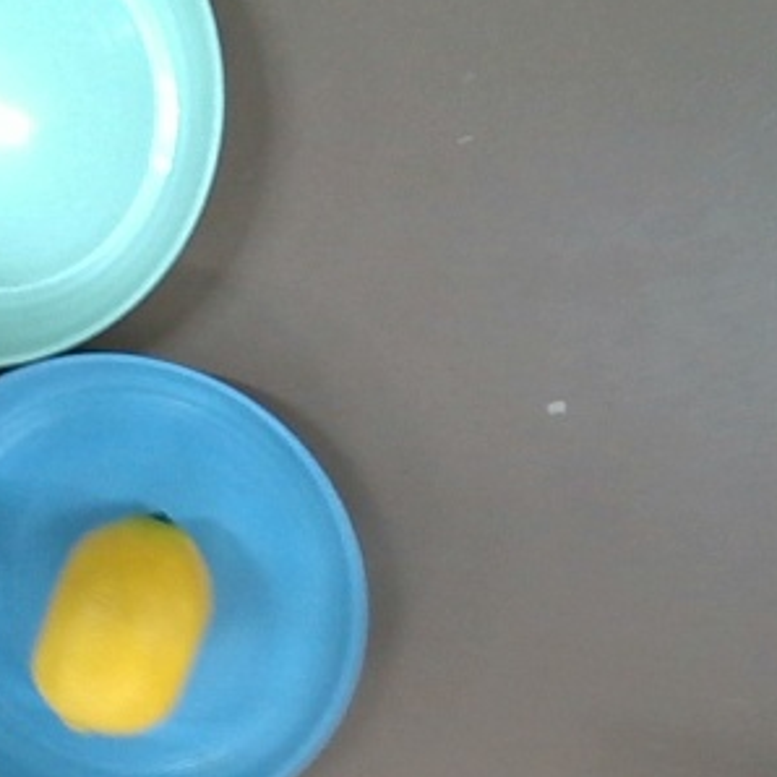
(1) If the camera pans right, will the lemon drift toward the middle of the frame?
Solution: no
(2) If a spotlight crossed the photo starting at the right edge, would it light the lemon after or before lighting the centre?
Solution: after
